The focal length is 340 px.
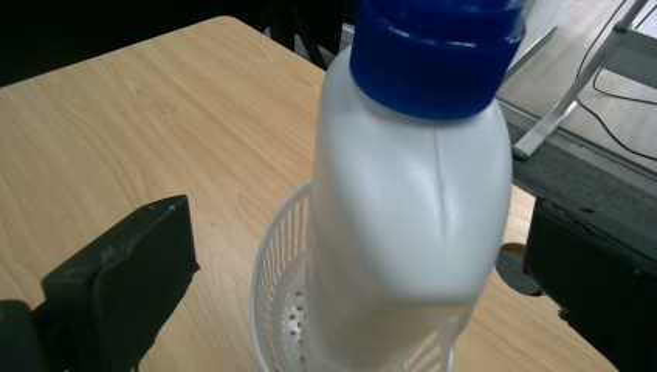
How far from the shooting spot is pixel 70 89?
404mm

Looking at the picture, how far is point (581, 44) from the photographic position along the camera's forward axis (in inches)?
70.40

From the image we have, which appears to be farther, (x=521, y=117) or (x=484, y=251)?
(x=521, y=117)

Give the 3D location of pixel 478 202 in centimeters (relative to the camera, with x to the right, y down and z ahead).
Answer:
(3.2, 0.4, 7.1)

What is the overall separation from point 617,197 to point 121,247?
1485 mm

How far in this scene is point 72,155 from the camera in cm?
33.7

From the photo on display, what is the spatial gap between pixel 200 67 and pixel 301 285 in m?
0.334

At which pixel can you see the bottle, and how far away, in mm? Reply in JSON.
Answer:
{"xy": [411, 210], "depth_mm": 71}

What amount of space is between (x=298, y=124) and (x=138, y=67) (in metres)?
0.237

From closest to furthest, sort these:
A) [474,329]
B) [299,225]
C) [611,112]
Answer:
[299,225] → [474,329] → [611,112]

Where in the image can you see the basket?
(281, 268)

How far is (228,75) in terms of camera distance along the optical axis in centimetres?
43.7

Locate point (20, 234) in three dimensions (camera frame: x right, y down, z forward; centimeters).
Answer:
(-25.6, 4.1, 27.9)

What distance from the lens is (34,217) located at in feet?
0.951

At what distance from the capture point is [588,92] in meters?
1.517

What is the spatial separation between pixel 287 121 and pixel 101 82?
0.242 metres

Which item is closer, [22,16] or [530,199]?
[530,199]

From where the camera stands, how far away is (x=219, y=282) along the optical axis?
26.2cm

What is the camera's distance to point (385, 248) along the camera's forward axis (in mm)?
71
